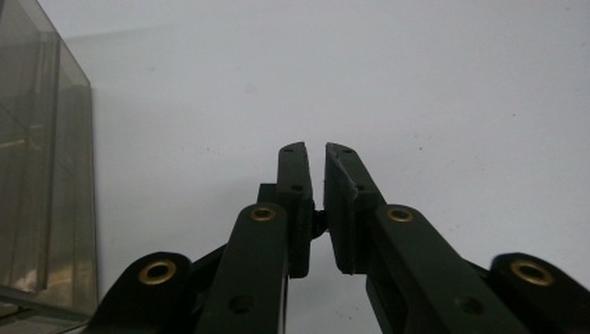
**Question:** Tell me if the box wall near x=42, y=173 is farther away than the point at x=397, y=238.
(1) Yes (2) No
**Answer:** 1

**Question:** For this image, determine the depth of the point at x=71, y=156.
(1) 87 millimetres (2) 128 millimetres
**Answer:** 2

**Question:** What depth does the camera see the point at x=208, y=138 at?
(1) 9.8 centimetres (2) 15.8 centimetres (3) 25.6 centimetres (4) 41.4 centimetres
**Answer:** 2

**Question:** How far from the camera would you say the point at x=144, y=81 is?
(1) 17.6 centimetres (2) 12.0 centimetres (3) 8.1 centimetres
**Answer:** 1

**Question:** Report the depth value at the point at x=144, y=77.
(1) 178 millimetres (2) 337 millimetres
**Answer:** 1

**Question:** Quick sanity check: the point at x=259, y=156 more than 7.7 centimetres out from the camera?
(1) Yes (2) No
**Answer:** 1

